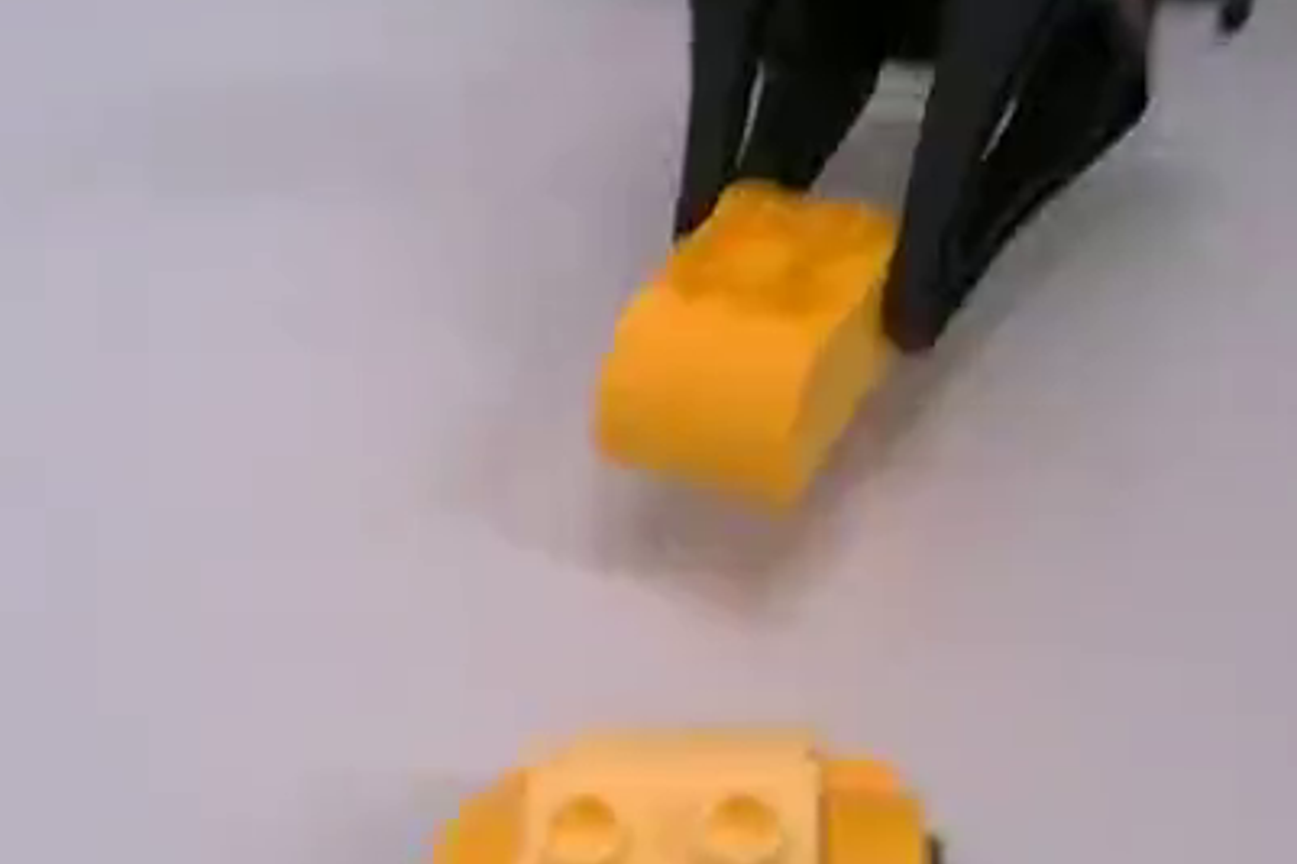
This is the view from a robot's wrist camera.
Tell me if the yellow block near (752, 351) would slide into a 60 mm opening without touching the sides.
Yes.

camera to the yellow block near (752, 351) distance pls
7.0 in.

